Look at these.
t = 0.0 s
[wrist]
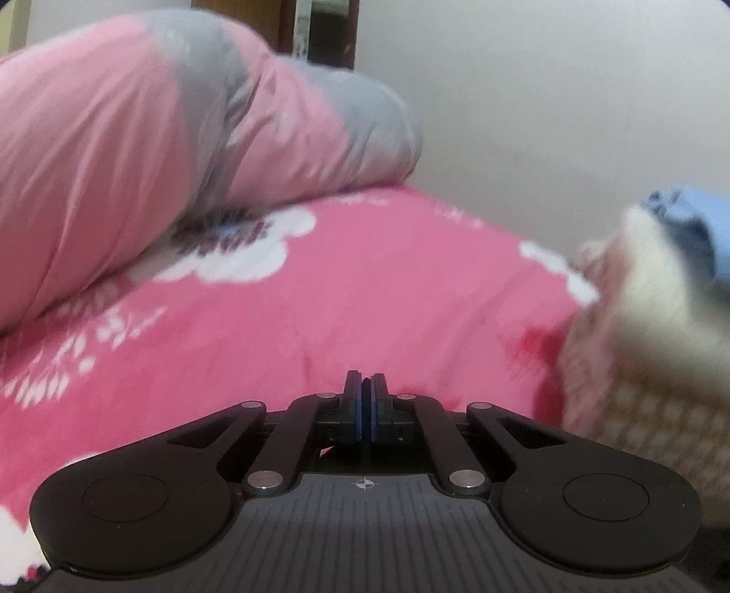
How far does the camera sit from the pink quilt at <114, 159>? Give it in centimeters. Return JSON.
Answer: {"value_cm": 19.0}
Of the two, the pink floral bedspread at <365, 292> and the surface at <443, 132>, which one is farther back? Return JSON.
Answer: {"value": "surface at <443, 132>"}
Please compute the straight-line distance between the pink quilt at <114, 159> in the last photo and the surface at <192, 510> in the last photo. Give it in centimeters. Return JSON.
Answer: {"value_cm": 25.7}
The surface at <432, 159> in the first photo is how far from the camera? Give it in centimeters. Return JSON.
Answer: {"value_cm": 128.9}
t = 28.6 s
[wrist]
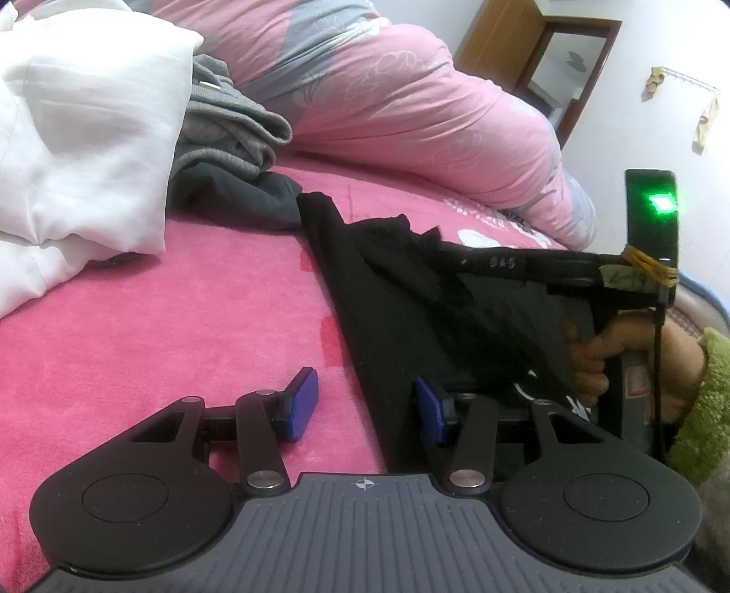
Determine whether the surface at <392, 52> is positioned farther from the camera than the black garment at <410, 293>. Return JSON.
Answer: {"value": true}
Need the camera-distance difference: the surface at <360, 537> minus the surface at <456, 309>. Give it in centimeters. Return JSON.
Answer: {"value_cm": -17.5}
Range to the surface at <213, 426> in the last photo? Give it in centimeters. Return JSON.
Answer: {"value_cm": 8.6}
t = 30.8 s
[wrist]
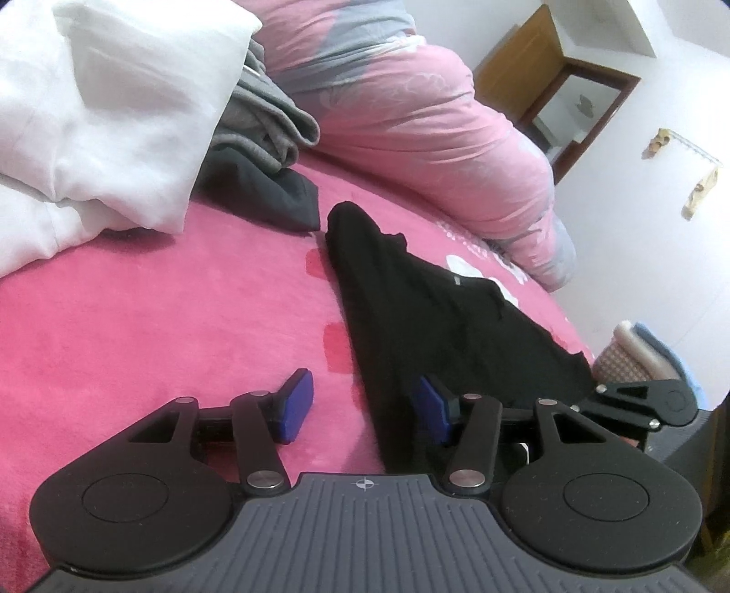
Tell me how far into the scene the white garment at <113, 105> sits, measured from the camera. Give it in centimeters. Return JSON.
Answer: {"value_cm": 10.7}
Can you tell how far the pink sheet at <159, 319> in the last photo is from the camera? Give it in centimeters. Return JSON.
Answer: {"value_cm": 12.8}
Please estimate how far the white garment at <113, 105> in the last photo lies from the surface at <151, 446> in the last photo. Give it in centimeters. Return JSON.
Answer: {"value_cm": 14.9}
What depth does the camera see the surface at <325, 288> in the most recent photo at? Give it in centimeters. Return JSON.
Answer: {"value_cm": 23.3}
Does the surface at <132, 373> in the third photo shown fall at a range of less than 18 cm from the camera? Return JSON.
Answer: {"value": true}
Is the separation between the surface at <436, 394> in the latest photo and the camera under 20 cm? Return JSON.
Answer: {"value": true}
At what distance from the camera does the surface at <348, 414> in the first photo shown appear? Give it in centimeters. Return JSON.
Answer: {"value_cm": 10.0}
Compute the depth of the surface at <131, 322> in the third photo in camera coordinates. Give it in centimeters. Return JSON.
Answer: {"value_cm": 11.6}
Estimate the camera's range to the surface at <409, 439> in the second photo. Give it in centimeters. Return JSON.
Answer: {"value_cm": 13.2}
